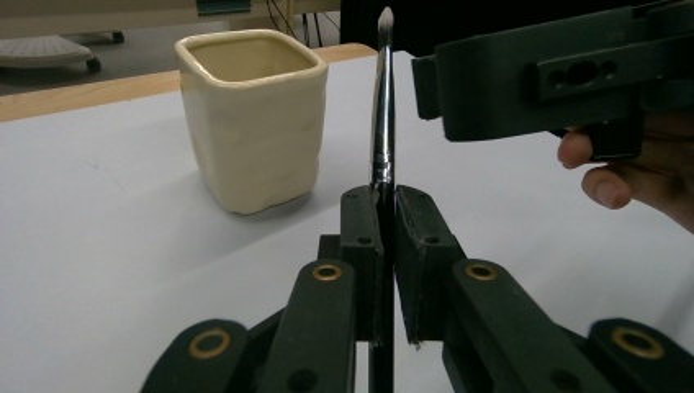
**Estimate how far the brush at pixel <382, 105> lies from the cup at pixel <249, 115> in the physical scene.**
approx. 0.135m

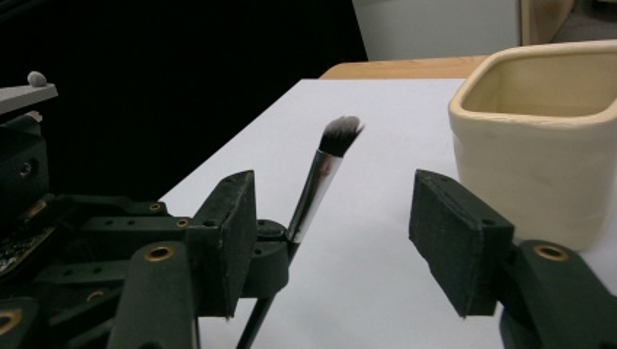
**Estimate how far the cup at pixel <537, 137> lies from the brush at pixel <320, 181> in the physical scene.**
approx. 0.120m

